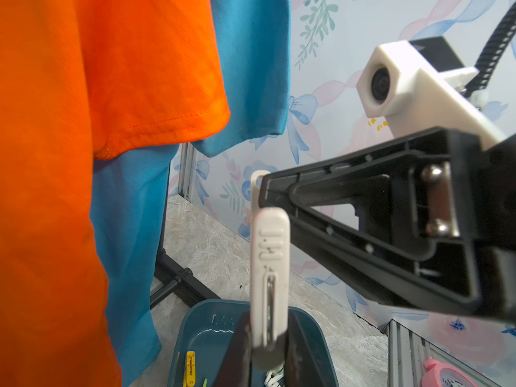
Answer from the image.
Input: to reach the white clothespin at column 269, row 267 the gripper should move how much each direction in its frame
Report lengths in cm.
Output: 0.0 cm to the right, 3.4 cm up and 0.6 cm back, gripper frame.
